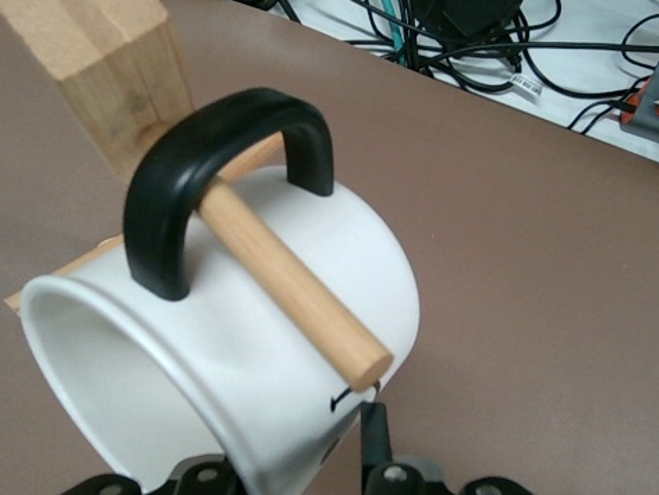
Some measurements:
Question: Need depth of pixel (425,166) from the camera. Answer in millimeters.
Answer: 478 millimeters

Question: Report the depth value at the cup at (233,340). Answer in millimeters.
Answer: 121 millimeters

Question: Estimate the camera's range to pixel (300,183). Answer in millimeters.
Answer: 148 millimeters

